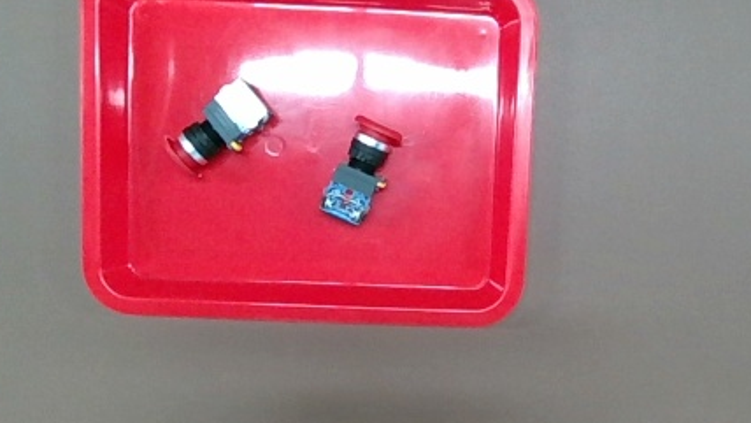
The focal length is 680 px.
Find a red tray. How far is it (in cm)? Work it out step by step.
Position in the image: (443, 239)
Edge pixels: (82, 132), (530, 153)
Size in the image = √((530 − 82)² + (153 − 132)²) = 448 px
Physical size ≈ 33.3 cm
Depth = focal length × physical size / size in the image = 680 × 33.3 / 448 = 50.5 cm
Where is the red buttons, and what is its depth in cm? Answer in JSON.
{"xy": [221, 125], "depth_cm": 49.8}
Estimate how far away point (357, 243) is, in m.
0.541
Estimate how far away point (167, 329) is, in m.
0.543
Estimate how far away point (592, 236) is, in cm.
54.7
